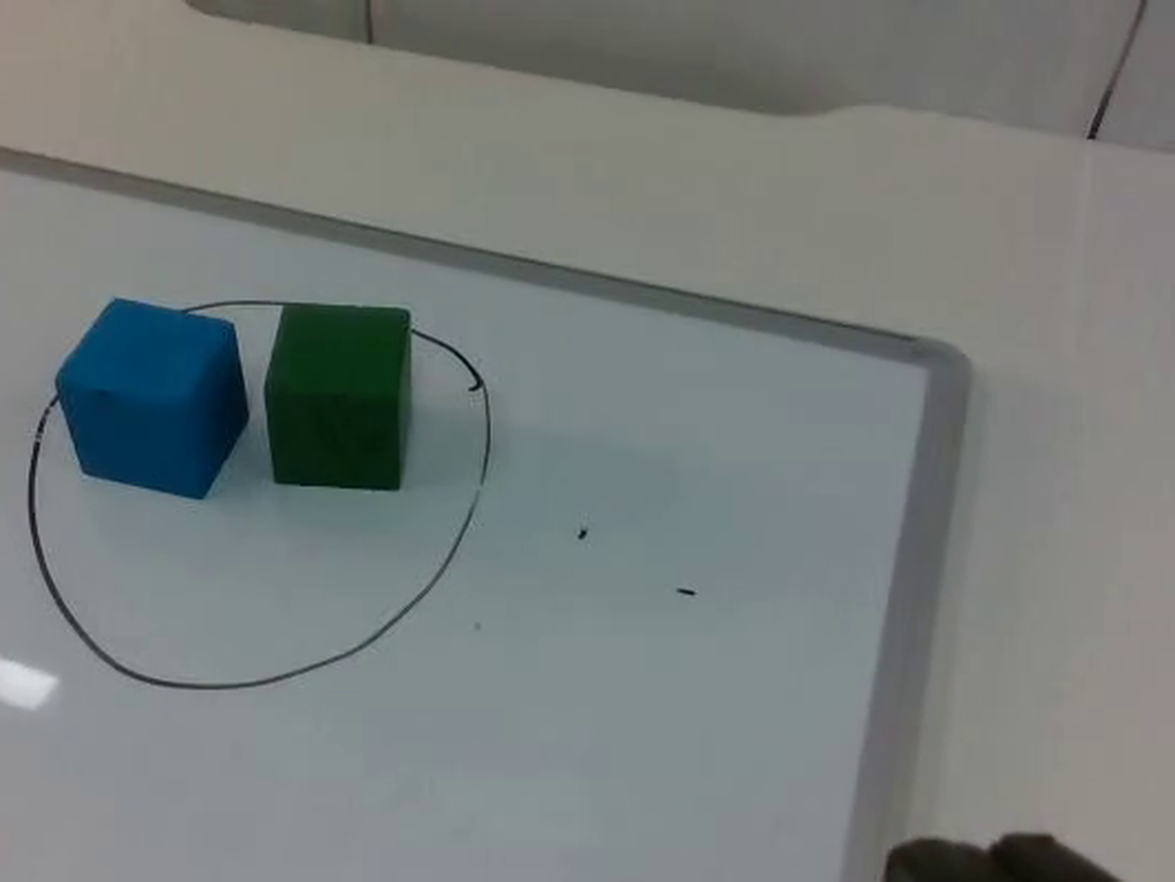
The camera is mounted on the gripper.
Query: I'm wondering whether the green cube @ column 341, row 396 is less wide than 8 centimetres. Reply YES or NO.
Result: YES
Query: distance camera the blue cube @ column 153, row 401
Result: roughly 47.5 centimetres
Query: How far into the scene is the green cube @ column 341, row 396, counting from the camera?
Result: roughly 47.4 centimetres
